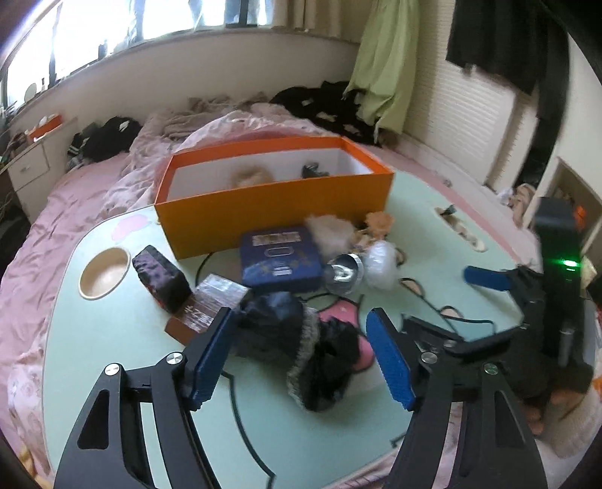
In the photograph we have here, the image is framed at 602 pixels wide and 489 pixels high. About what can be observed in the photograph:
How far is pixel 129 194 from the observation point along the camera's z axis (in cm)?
45.4

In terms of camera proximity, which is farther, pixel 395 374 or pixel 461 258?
pixel 461 258

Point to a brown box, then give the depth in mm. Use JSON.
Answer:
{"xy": [205, 305], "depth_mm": 152}

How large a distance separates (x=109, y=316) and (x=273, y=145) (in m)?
0.277

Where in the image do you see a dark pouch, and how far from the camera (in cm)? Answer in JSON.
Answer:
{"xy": [161, 278], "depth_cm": 14.4}

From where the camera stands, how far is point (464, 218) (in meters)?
0.291

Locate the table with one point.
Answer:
(81, 351)

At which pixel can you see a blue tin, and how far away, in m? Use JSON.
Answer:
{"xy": [280, 260], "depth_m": 0.186}

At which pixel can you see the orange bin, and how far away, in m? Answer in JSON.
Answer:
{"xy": [271, 196], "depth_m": 0.193}

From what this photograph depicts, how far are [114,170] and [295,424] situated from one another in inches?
42.76

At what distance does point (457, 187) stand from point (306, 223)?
92.5cm

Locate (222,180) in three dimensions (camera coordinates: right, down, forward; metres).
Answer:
(-0.099, -0.092, 0.276)

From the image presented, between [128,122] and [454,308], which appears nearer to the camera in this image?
[454,308]

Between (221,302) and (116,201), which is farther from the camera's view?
(116,201)

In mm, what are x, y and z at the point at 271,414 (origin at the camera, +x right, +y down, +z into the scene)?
(-18, 101, 118)

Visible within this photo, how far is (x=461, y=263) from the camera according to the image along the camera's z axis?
222 millimetres

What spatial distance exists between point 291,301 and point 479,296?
204 millimetres

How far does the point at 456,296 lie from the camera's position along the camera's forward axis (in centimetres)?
18.7

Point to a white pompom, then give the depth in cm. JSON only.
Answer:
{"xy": [331, 233], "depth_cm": 20.3}

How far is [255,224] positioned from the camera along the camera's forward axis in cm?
20.9

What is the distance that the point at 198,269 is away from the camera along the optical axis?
201mm

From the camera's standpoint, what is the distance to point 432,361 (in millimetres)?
67

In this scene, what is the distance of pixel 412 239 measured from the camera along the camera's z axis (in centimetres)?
24.7
